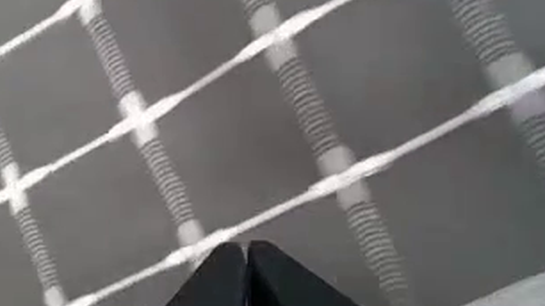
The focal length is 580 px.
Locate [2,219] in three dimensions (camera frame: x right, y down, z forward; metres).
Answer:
(-0.066, 0.016, 0.134)

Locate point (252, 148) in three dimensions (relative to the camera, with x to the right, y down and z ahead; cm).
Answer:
(-0.5, -0.1, 12.2)

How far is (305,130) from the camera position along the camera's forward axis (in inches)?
4.71

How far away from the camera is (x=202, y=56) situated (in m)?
0.12

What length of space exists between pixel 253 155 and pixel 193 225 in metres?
0.02

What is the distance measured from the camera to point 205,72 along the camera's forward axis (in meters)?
0.12

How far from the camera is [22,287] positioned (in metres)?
0.13

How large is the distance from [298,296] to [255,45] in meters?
0.06

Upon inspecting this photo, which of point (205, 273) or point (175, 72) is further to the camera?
point (175, 72)

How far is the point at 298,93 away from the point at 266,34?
0.01 m

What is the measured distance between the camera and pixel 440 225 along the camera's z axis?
4.53 inches

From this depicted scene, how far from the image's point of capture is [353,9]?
117 millimetres

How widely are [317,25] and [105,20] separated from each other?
0.157 ft

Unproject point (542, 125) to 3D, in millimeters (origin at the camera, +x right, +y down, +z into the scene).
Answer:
(48, -5, 111)

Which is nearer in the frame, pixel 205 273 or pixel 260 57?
pixel 205 273

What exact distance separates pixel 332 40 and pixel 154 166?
46 millimetres

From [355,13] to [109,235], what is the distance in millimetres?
71

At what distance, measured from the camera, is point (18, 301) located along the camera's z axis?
13.3 centimetres

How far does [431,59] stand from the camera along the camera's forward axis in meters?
0.11

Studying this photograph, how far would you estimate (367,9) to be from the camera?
0.383 ft
